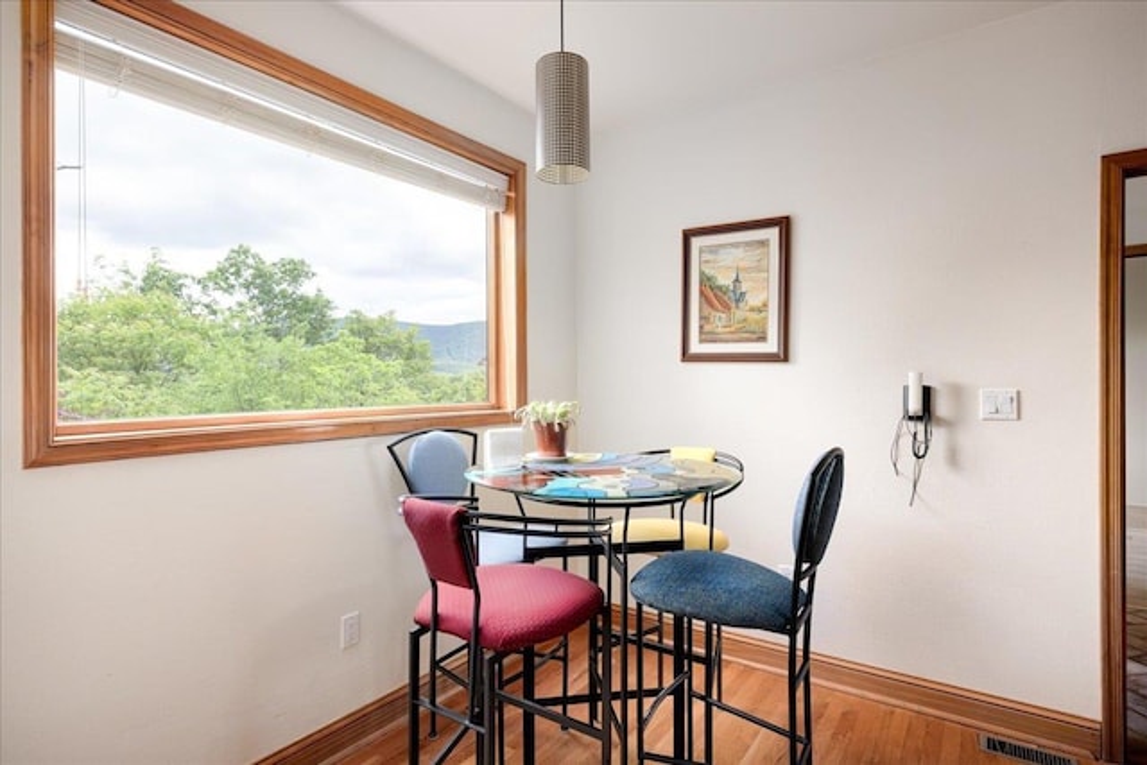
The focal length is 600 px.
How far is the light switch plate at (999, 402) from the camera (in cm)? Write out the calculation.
Edges: (978, 404), (1019, 404)
True span ~ 15.5 cm
Apparent span = 1019 - 978 = 41 px
Distance = focal length * true span / apparent span = 600 * 15.5 / 41 = 226.8 cm
